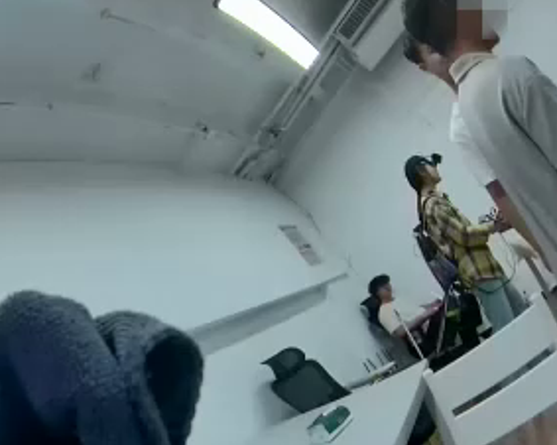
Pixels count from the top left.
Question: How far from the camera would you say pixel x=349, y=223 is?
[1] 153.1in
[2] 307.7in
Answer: [1] 153.1in

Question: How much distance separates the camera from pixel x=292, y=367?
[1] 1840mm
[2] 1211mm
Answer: [1] 1840mm

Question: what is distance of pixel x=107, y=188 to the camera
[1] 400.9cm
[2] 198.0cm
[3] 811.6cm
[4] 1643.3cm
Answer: [2] 198.0cm

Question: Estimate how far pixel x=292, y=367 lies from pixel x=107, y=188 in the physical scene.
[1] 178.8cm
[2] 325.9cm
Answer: [1] 178.8cm

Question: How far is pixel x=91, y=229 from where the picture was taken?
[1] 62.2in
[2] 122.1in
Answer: [1] 62.2in

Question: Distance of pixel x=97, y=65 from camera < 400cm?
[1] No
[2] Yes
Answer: [2] Yes

